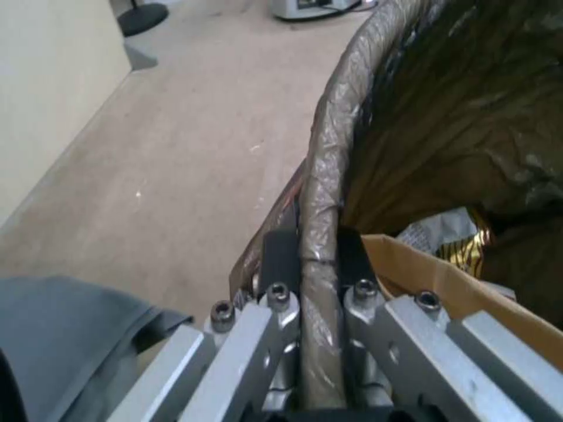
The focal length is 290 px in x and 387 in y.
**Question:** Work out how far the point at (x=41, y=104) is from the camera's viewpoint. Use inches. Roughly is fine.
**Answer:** roughly 37in

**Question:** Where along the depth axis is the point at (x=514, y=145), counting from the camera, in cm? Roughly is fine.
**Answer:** roughly 21cm

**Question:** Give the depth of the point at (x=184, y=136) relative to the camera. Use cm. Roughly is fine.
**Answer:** roughly 99cm

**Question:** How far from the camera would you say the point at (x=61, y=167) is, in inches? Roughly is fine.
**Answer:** roughly 40in

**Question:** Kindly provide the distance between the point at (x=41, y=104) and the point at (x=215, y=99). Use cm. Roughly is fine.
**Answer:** roughly 57cm

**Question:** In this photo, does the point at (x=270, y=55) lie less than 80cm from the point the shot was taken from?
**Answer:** no

